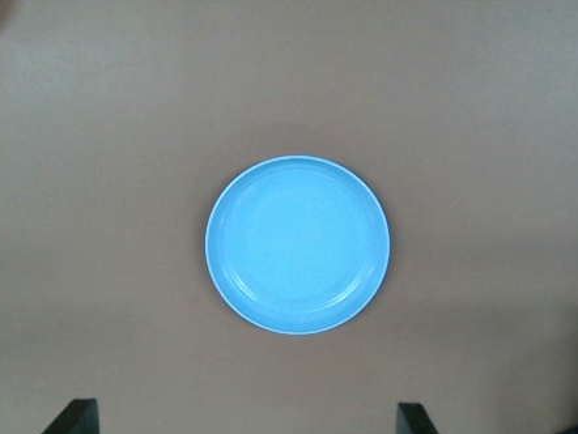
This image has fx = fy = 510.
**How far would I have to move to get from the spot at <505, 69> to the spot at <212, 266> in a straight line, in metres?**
0.376 metres or so.

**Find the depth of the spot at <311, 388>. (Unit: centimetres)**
Around 60.1 centimetres.

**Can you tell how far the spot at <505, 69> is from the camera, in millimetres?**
About 533 millimetres from the camera.

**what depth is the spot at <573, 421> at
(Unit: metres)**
Around 0.599 metres.

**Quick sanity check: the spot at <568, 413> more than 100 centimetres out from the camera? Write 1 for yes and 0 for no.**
0

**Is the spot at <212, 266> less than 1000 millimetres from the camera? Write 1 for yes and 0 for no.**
1

